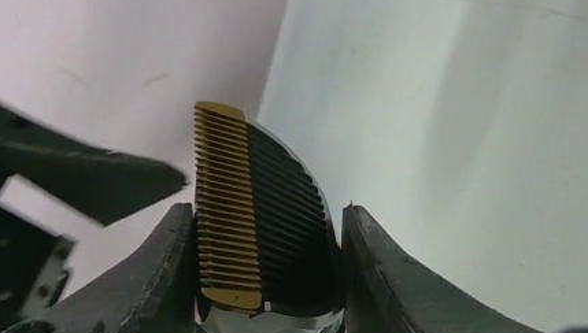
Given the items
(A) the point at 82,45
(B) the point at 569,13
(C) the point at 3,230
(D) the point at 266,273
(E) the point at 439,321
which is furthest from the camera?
(A) the point at 82,45

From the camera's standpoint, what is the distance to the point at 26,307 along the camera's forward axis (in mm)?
262

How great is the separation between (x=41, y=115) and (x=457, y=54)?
49.5cm

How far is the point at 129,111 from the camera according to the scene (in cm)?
72.2

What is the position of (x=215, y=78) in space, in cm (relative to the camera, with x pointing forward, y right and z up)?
(74.7, -10.0, 11.2)

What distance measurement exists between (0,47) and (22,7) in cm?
5.1

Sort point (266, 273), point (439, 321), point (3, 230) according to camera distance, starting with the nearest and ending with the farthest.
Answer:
point (439, 321), point (266, 273), point (3, 230)

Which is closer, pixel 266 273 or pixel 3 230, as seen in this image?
pixel 266 273

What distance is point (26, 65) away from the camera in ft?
2.147

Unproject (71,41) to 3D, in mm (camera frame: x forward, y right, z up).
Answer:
(663, -255, 143)

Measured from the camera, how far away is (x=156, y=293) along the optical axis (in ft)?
0.287

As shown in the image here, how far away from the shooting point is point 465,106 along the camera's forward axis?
15.61 inches

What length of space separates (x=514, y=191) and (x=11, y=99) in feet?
1.832

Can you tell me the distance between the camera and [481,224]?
37.4 centimetres

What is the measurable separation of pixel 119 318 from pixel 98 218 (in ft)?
0.715

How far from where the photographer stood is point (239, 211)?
11.2 centimetres

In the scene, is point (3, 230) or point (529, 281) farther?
point (529, 281)

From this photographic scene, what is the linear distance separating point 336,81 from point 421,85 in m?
0.128

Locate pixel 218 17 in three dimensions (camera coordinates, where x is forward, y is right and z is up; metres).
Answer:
(0.714, -0.093, 0.183)

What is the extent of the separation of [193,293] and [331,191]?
42.6cm

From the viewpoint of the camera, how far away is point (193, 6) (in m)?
0.698

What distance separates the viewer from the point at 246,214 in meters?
0.113

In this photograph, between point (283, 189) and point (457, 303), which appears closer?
point (457, 303)
